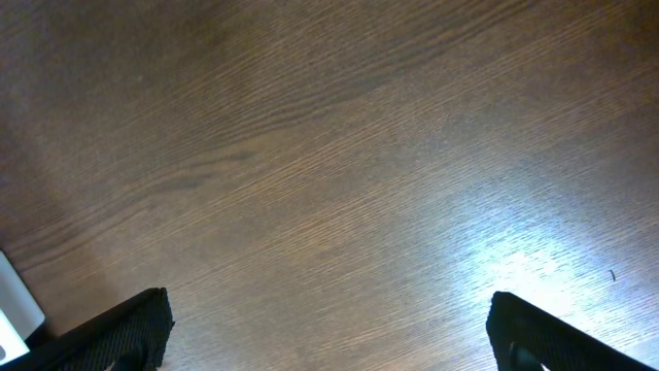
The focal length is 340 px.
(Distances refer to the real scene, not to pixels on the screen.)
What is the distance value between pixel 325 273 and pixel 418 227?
0.09 m

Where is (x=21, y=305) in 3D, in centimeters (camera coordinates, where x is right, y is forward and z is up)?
(-27.4, 29.7, -10.9)

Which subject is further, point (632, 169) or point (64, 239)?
point (64, 239)

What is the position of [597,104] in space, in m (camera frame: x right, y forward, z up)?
(0.206, 0.251, 0.060)

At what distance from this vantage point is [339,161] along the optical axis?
0.27 metres

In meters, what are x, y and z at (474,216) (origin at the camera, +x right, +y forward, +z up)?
(0.121, 0.272, -0.027)

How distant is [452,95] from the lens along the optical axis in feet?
0.84

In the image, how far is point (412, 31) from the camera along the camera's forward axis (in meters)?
0.25

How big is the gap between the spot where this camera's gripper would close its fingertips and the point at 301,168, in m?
0.19

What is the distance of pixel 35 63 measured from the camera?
27.2cm

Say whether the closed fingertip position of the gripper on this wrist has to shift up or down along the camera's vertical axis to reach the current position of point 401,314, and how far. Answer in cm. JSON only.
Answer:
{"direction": "down", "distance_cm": 8.0}

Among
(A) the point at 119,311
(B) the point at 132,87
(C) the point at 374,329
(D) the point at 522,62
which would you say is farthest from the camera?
(C) the point at 374,329

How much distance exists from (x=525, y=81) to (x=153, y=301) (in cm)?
27.7

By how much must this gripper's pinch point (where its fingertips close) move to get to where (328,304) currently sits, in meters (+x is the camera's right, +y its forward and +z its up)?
(0.002, 0.200, -0.071)

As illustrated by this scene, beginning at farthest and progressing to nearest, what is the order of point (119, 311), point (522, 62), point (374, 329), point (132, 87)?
point (374, 329) → point (132, 87) → point (522, 62) → point (119, 311)

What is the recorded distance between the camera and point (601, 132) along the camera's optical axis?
0.25 meters

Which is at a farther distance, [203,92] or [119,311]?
[203,92]

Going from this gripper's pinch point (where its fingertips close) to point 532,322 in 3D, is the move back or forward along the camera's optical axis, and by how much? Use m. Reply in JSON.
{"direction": "back", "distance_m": 0.020}

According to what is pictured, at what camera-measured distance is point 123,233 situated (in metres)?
0.29

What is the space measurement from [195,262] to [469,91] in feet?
0.88

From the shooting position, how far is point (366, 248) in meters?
0.28

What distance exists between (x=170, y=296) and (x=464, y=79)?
311 mm

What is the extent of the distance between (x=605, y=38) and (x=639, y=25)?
2.3 cm

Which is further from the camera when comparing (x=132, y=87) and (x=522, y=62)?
(x=132, y=87)

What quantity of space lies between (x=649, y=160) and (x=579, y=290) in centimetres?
11.6

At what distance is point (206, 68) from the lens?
10.38 inches

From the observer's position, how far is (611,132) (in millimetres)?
254
